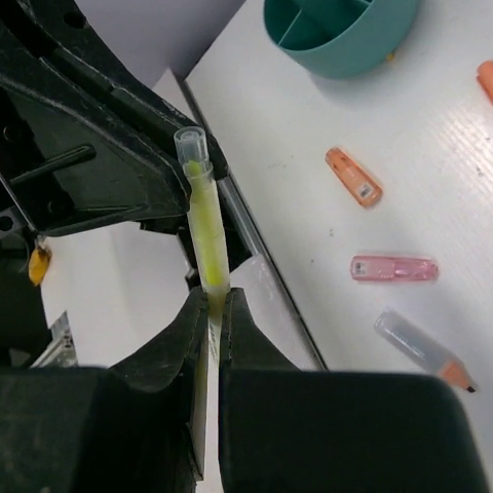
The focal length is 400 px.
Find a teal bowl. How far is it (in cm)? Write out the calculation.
Position in the image: (339, 38)
Edges: (271, 39), (402, 39)
Apparent size = 402 - 271 = 131 px
Actual size ≈ 13.7 cm
Distance = focal length · actual size / apparent size = 400 · 13.7 / 131 = 41.8 cm
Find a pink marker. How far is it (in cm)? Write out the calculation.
Position in the image: (368, 267)
Edges: (350, 268), (437, 268)
Apparent size = 437 - 350 = 87 px
Actual size ≈ 8.4 cm
Distance = focal length · actual size / apparent size = 400 · 8.4 / 87 = 38.6 cm
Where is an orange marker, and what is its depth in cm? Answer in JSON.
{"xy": [366, 190], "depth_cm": 43.5}
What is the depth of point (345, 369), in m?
0.440
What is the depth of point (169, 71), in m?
0.710
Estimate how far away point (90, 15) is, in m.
0.594
